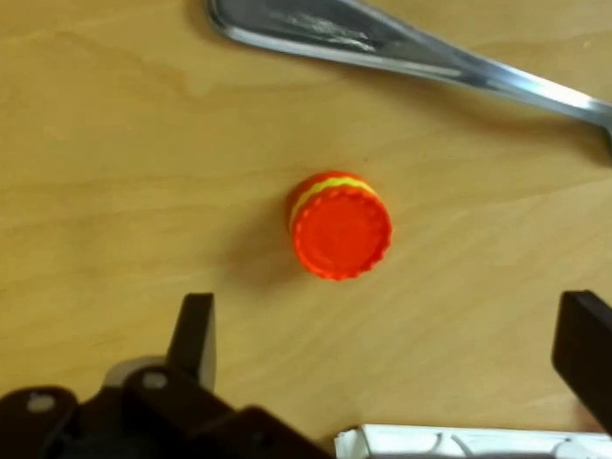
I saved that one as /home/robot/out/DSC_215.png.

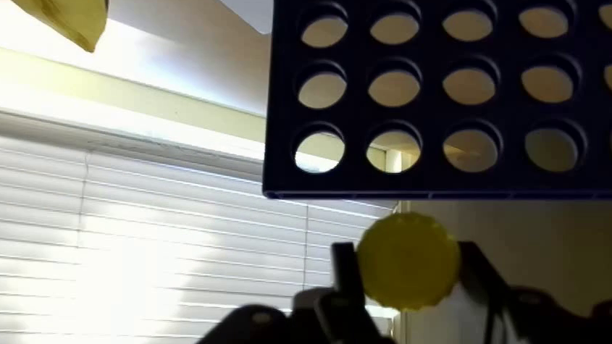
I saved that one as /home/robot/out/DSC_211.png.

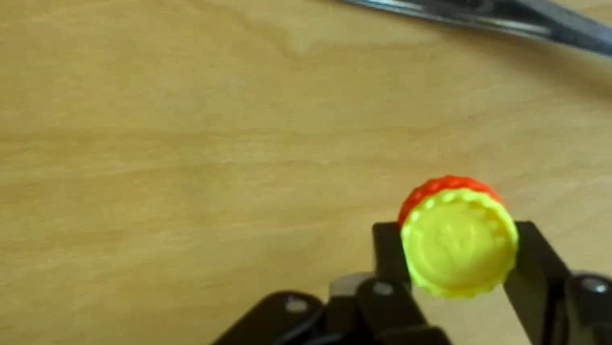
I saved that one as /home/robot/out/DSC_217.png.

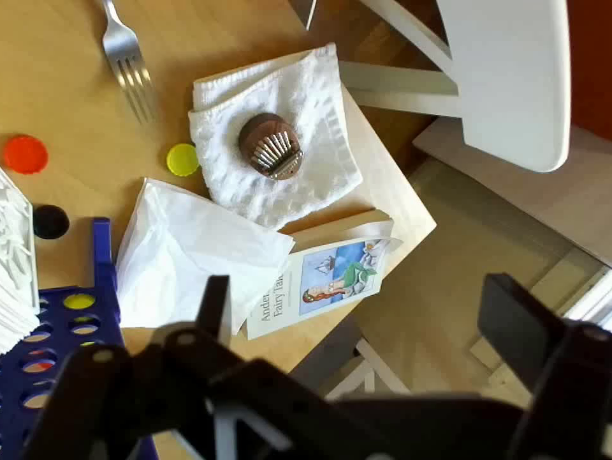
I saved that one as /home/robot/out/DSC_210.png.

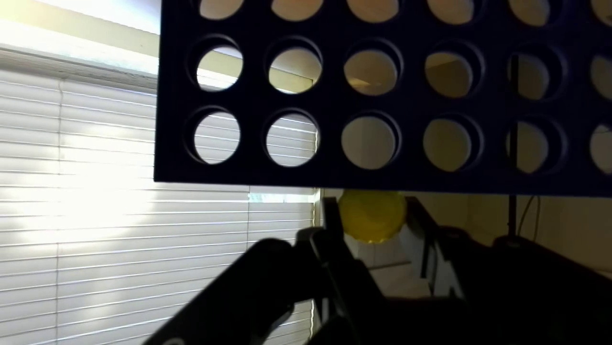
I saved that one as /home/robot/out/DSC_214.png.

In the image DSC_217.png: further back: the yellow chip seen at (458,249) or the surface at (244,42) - The surface at (244,42)
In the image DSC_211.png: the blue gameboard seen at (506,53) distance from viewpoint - 24.4 centimeters
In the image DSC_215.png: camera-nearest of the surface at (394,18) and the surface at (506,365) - The surface at (394,18)
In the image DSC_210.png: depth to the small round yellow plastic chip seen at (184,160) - 43.6 centimeters
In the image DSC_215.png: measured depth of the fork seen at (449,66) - 19.4 centimeters
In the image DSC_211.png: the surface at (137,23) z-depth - 58.1 centimeters
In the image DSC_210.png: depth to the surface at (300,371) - 111.5 centimeters
